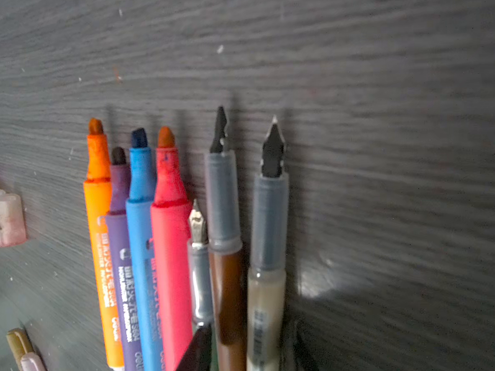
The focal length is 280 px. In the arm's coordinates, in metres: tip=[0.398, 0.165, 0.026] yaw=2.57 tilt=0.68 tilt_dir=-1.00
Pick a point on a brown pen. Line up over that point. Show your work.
Brown pen: at (229, 296)
Spot straight below the gripper: (246, 340)
Gap right in the image ≈ -0.006 m
Gap up in the image ≈ 0.014 m
Image right, in the arm's axes = (cos(yaw), sin(yaw)) = (cos(2.57), sin(2.57)) = (-0.841, 0.541)
Image up, in the arm's axes = (-sin(yaw), cos(yaw)) = (-0.541, -0.841)
Move = gap right × image right + gap up × image up = -0.006 × (-0.841, 0.541) + 0.014 × (-0.541, -0.841) = (-0.003, -0.015) m
Target = tip + move = (0.398, 0.165) + (-0.003, -0.015) = (0.395, 0.150) m
Length of the move = √((-0.003)² + (-0.015)²) = 0.015 m
Already lined up (within 0.02 m)? 0.015 < 0.02, so yes
